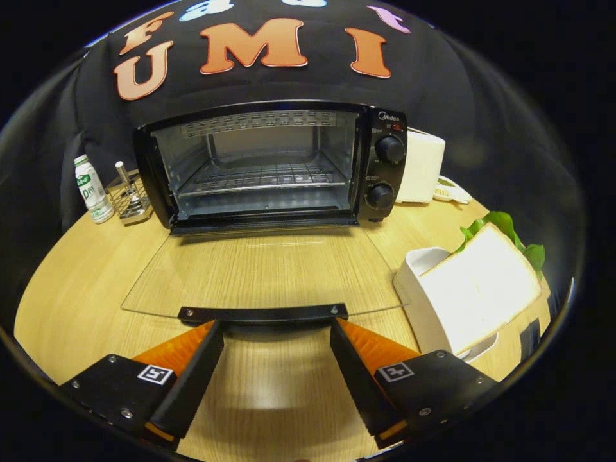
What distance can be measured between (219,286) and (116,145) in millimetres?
928

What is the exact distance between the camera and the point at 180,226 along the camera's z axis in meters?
0.253

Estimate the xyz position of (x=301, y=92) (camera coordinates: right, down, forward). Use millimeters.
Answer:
(2, -519, 547)

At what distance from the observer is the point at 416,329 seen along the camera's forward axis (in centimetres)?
16.4

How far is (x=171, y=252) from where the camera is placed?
0.252 metres

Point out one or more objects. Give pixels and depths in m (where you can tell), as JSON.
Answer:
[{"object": "bare rack", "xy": [262, 178]}, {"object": "white tray", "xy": [422, 269], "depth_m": 0.220}, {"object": "table", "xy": [70, 301]}, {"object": "sandwich", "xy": [483, 289]}]

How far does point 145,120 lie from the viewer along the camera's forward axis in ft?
1.676

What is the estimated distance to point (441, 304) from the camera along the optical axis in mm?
166

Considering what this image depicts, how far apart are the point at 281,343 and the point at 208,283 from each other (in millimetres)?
116

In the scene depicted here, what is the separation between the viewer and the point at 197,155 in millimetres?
313

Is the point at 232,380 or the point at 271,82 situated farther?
the point at 271,82

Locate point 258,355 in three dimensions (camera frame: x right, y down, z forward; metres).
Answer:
(-0.038, 0.125, 0.149)

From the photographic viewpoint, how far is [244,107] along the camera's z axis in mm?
180

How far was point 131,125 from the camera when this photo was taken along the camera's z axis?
1.661ft

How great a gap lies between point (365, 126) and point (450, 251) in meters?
0.252

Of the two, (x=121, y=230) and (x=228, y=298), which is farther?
(x=121, y=230)

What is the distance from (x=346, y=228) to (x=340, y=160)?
121 millimetres

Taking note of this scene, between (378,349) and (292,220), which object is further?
(292,220)
